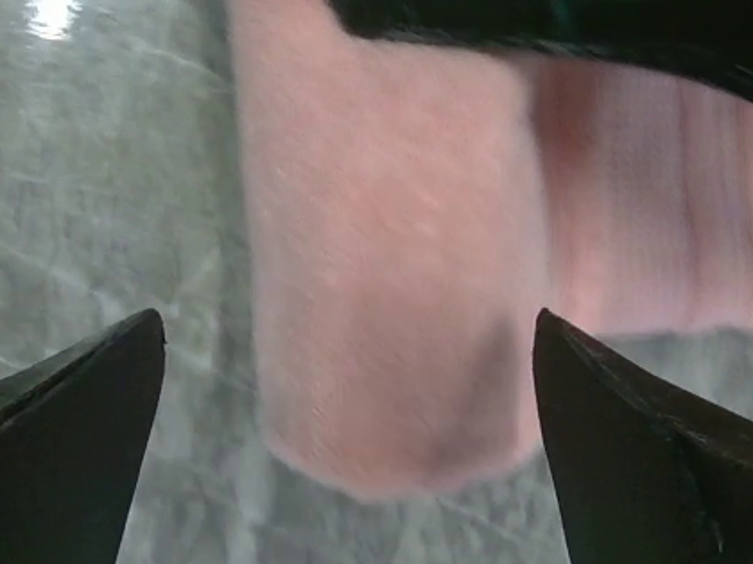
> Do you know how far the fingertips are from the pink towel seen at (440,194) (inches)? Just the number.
1.4
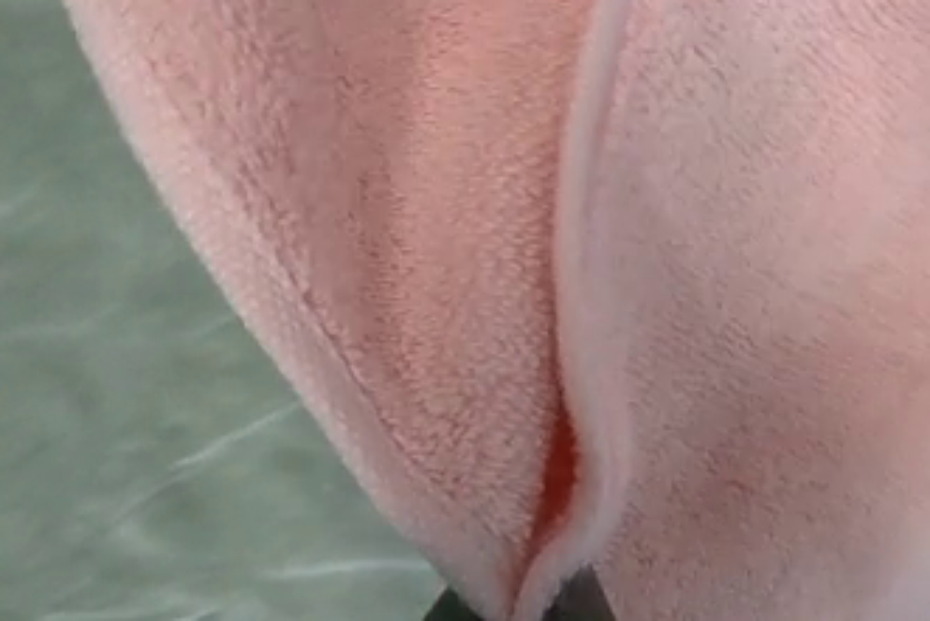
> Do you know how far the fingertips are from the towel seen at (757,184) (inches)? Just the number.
2.6
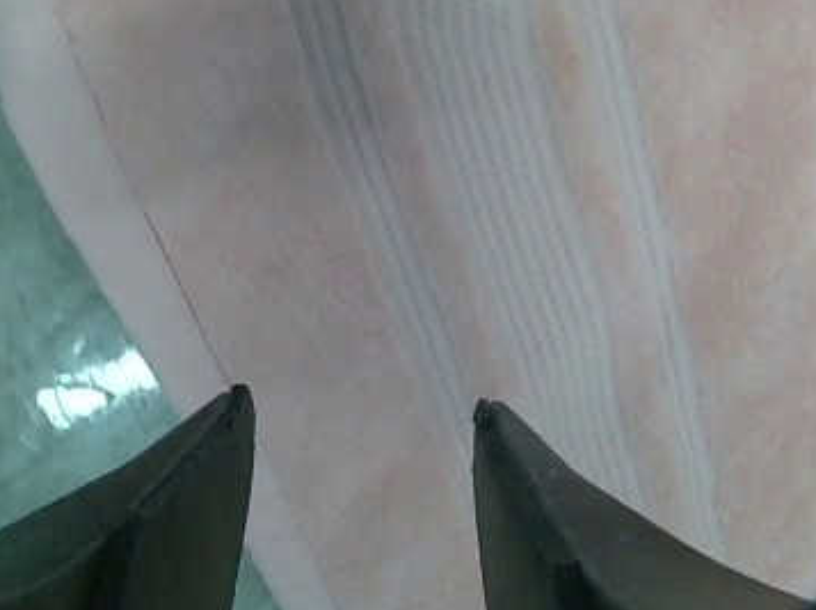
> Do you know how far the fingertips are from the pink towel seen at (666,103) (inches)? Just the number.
5.1
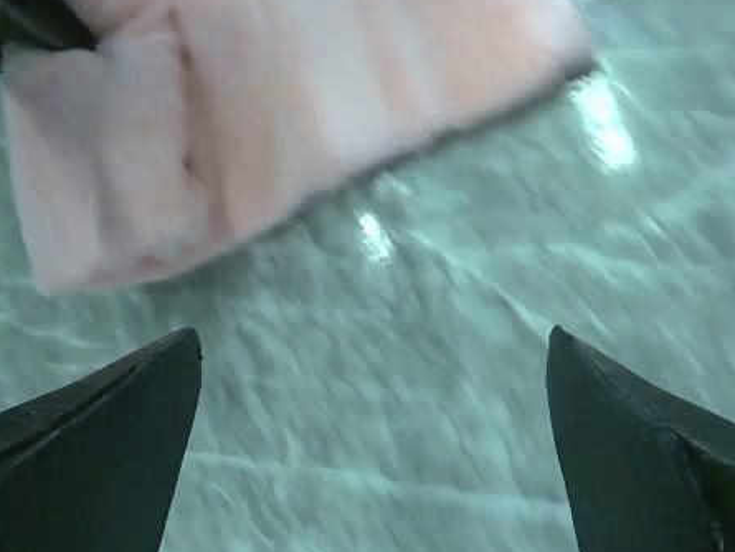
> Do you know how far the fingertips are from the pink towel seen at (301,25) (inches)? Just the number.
8.2
